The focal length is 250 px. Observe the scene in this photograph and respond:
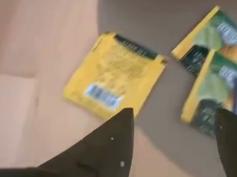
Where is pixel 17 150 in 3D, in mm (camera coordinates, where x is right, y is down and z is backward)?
(-78, 48, -208)

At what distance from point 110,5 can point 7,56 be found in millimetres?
106

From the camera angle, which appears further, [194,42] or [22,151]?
[194,42]

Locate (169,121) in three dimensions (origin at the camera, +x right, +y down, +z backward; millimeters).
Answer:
(46, 30, -217)

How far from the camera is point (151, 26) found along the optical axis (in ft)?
0.795

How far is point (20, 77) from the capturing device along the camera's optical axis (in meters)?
0.224

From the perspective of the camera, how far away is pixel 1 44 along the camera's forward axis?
23.2 cm

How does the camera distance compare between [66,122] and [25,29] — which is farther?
[25,29]

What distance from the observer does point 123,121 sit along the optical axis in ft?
0.292

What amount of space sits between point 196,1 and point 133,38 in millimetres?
83

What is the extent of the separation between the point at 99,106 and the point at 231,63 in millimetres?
130

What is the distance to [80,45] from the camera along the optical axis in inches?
9.24

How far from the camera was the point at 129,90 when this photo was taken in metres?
0.217

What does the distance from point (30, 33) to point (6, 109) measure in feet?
0.230

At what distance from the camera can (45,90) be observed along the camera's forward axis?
22.2 cm

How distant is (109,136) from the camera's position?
7.7 cm
